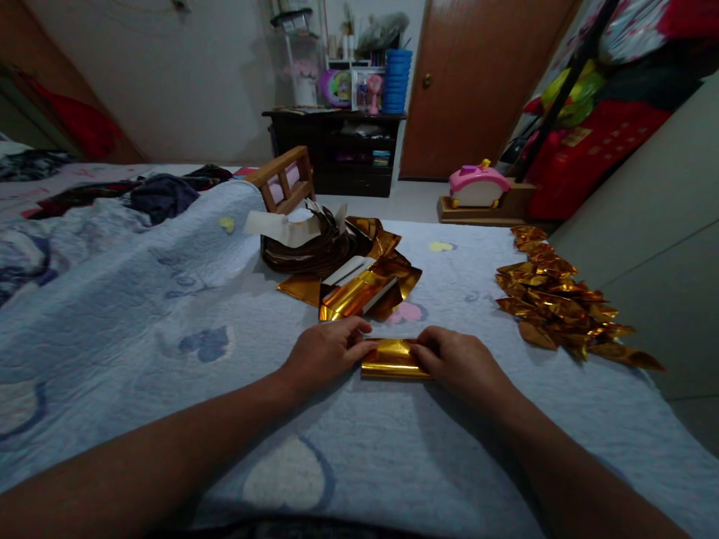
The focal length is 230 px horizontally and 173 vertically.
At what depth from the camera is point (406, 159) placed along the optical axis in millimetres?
2142

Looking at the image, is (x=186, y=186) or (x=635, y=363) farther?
(x=186, y=186)

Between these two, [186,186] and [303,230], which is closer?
[303,230]

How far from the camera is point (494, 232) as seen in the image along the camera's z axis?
56.1cm

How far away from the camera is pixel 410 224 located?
0.60 meters

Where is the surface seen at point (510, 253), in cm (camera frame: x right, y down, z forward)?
(33.0, -4.6, 50.3)

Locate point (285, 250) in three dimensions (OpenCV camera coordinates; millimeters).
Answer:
(-131, -46, 412)

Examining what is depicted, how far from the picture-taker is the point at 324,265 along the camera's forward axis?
43.0cm

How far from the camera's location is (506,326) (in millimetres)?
352

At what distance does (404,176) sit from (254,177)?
204.3 cm

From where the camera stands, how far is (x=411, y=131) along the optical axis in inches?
75.54

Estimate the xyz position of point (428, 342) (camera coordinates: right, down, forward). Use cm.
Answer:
(9.0, 12.6, 30.5)

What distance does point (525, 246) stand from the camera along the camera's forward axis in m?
0.50

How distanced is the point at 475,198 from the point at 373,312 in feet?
3.18

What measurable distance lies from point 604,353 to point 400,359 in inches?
10.97

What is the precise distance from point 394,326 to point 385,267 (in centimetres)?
14.6

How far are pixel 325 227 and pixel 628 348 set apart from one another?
49.0 cm

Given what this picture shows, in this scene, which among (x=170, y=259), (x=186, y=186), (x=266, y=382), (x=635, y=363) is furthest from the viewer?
(x=186, y=186)

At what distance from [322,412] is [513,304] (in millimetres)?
340

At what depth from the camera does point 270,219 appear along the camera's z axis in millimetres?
413

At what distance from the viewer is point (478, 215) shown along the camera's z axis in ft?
3.61

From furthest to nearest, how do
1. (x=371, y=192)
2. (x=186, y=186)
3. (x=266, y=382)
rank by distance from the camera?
(x=371, y=192), (x=186, y=186), (x=266, y=382)
